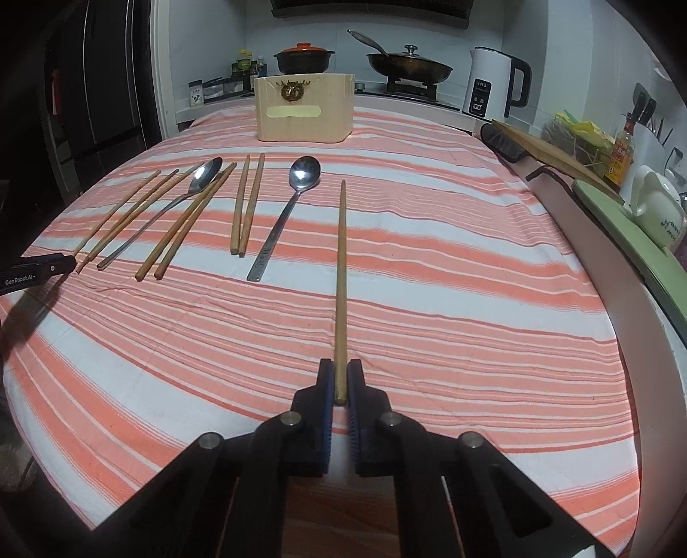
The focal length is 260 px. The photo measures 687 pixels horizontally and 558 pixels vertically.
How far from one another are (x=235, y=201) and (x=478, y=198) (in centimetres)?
27.3

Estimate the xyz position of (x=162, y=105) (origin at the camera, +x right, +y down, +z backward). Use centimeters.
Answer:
(-63.3, -68.9, -59.6)

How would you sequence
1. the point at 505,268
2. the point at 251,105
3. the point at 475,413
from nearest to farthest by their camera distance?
the point at 475,413 < the point at 505,268 < the point at 251,105

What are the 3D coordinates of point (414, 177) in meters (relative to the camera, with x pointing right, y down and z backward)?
(0.094, -0.147, -0.294)

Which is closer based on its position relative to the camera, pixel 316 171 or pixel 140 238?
pixel 140 238

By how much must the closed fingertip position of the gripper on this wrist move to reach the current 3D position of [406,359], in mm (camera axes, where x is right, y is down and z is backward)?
(34, -4, -2)

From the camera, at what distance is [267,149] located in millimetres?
364

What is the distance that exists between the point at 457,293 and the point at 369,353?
7.7 centimetres

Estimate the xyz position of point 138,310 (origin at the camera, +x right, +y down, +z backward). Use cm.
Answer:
(-13.9, 1.0, -14.4)

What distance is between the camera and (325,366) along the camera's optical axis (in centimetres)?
11.7

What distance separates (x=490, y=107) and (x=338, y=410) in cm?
81.9

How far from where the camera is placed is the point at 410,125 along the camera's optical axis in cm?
54.0

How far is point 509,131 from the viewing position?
355 millimetres

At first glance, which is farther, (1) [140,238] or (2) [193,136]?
(2) [193,136]

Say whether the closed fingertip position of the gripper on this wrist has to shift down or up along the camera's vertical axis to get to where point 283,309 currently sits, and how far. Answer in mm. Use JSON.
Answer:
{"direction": "up", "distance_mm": 29}

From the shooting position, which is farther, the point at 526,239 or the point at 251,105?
the point at 251,105

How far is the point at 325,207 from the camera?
0.765 feet

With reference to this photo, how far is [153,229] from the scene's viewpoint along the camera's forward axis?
0.213 m

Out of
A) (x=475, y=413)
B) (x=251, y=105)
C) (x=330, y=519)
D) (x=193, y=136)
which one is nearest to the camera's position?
(x=330, y=519)

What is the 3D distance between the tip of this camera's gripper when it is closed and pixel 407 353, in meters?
0.036

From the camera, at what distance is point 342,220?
21.8cm

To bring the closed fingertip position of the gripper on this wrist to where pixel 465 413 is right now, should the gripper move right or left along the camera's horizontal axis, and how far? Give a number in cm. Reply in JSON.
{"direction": "right", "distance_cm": 6.1}

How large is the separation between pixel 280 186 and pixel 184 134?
1.831 feet

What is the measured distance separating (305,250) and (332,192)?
99mm

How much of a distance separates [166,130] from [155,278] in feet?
3.072

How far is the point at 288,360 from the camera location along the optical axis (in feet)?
0.425

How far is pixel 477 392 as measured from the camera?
0.382 feet
